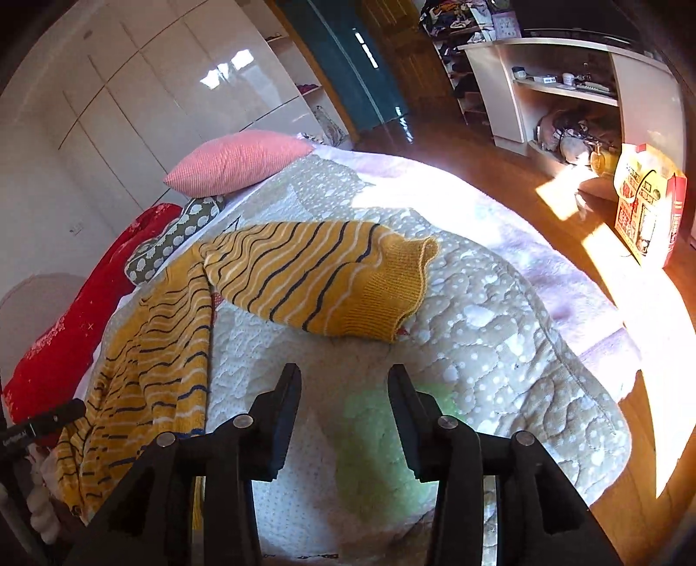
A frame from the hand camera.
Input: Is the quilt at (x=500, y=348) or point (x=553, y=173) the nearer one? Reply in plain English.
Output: The quilt at (x=500, y=348) is closer.
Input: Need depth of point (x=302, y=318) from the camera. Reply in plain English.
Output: About 204 millimetres from the camera.
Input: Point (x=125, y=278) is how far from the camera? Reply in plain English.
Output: Maybe 792 millimetres.
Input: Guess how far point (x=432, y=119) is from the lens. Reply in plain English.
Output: Looks like 2108 millimetres.
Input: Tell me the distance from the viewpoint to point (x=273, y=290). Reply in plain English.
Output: Somewhere near 247 millimetres.
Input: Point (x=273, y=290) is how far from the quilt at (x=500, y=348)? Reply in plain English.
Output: I'd say 197 millimetres.
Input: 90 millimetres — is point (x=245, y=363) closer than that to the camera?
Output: No
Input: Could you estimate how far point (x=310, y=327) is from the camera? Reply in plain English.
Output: 194 millimetres.
